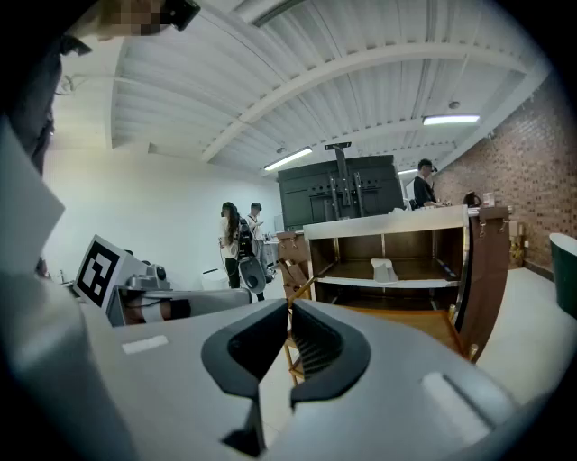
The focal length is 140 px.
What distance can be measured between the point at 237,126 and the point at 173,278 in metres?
2.671

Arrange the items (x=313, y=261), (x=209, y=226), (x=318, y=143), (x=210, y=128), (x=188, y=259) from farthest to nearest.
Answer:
(x=318, y=143)
(x=209, y=226)
(x=188, y=259)
(x=210, y=128)
(x=313, y=261)

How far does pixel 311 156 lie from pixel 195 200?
2958mm

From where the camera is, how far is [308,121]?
209.2 cm

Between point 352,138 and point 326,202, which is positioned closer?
point 326,202

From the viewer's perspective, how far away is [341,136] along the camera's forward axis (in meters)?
2.651

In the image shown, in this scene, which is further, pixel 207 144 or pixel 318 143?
pixel 318 143

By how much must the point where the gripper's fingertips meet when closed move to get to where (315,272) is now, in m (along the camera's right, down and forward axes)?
(0.154, 0.186, 0.652)

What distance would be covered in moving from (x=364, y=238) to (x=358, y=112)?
251.0 centimetres

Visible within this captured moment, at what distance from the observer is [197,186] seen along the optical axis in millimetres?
2334

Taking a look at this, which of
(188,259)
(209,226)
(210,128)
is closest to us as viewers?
(210,128)

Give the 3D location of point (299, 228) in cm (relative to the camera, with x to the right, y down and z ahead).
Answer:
(9.8, -2.6, 129.3)

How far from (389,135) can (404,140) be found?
67.1 cm

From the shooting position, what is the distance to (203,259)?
7.560 feet

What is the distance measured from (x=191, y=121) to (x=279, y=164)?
173.7 centimetres

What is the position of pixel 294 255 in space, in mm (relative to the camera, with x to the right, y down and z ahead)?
(30, 149, 825)

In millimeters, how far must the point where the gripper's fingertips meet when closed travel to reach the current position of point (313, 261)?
670

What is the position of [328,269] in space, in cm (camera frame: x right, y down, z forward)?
(25.6, 25.5, 85.8)

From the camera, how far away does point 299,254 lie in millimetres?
801

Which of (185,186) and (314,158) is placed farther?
(314,158)

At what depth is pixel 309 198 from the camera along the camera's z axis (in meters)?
1.255

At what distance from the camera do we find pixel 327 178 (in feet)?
3.959

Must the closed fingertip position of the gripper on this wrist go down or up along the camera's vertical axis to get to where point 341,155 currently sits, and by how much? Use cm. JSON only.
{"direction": "up", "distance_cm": 73.8}

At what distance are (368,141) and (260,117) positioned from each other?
2.751m

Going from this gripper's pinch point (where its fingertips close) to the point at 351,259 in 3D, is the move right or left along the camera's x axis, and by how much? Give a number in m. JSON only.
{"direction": "right", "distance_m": 0.489}

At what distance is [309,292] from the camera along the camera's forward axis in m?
0.669

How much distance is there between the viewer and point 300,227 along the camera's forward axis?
1.289 m
